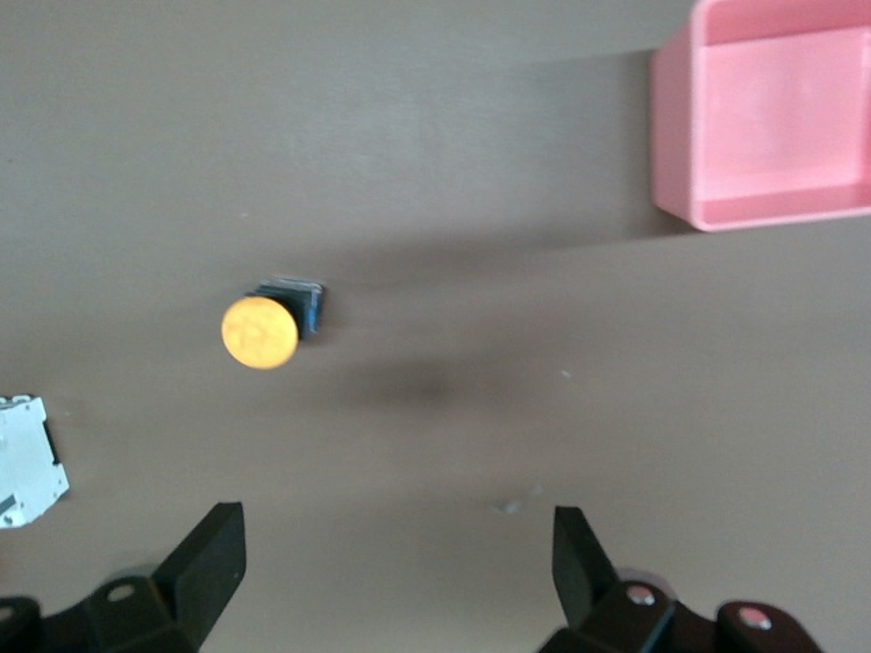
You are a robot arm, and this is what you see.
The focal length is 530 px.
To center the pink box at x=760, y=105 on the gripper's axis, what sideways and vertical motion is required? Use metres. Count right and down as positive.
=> (0.209, -0.177)
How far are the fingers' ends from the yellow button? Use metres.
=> 0.150
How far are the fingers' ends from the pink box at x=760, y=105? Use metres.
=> 0.325
